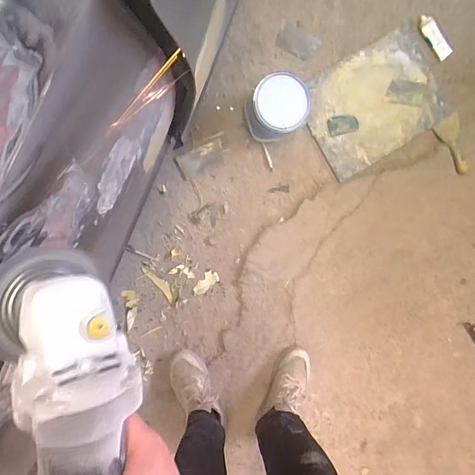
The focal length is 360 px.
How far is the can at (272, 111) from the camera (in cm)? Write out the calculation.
Endpoints: (276, 72), (276, 140)
True span ≈ 19.1 cm
Span in pixels = 140 - 72 = 68 px
Distance = focal length · true span / span in pixels = 360 · 19.1 / 68 = 101.1 cm
